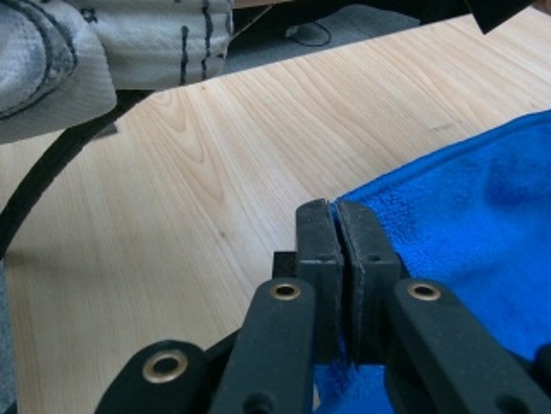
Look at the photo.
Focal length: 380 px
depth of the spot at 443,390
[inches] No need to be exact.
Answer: Measured from the camera, the spot at 443,390 is 2 inches away.
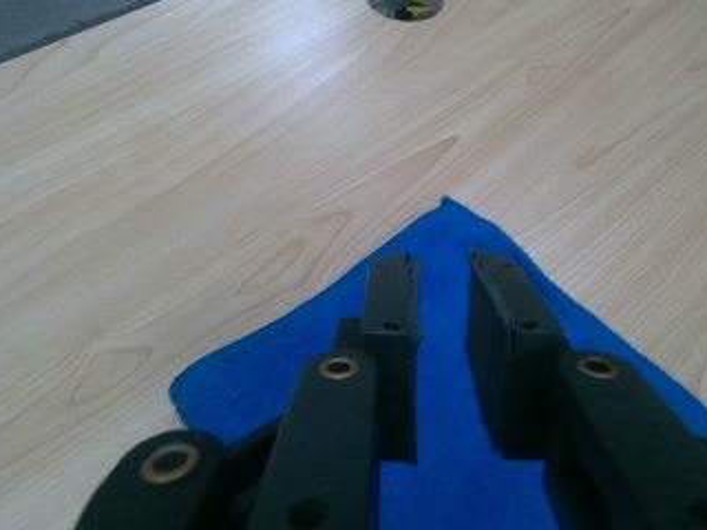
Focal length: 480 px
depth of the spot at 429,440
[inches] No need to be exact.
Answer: Measured from the camera, the spot at 429,440 is 7 inches away.
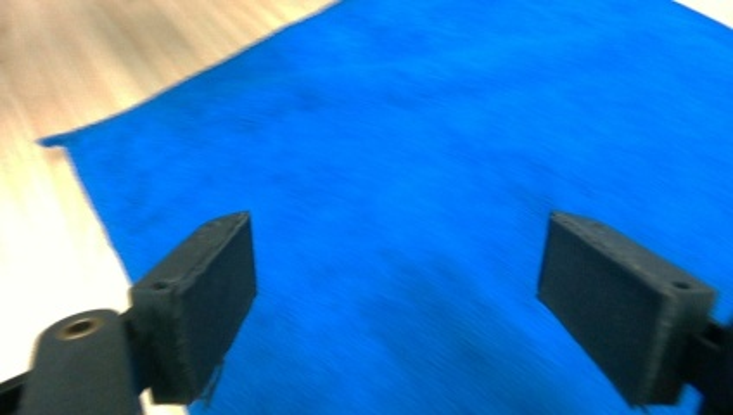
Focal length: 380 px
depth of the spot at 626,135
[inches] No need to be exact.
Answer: Measured from the camera, the spot at 626,135 is 6 inches away.
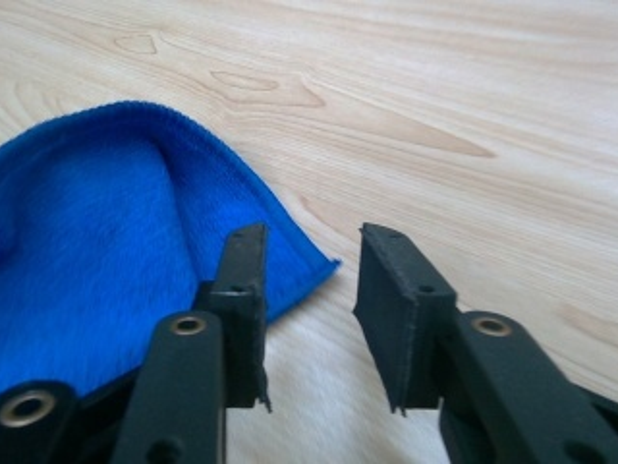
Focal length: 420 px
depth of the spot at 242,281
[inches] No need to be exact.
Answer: Measured from the camera, the spot at 242,281 is 3 inches away.
